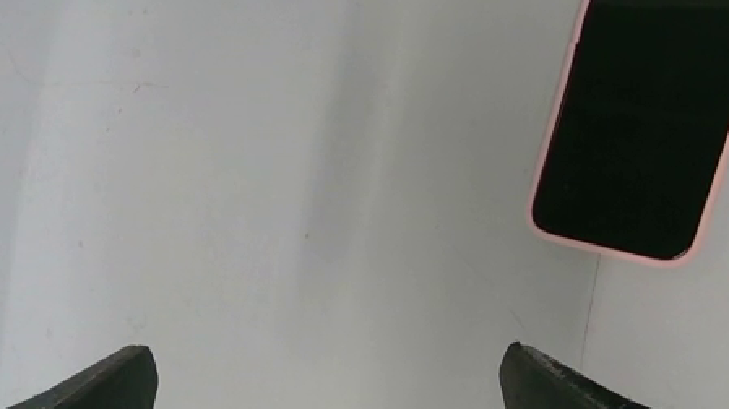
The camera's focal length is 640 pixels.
### Suppose the pink-rimmed phone seen at (672,26) stays put and the gripper edges right from the camera's view. Does the gap between them shrink?
yes

### Which half of a non-mirrored copy of this photo contains the pink-cased phone seen at (723,161), left or right?
right

### Taking image rows numbered from the top, is the row of the pink-rimmed phone seen at (672,26) minus the row of the pink-cased phone seen at (723,161) negative or positive?
negative

### If I add a logo on one half, which half makes it overlap the pink-rimmed phone seen at (672,26), left or right?
right

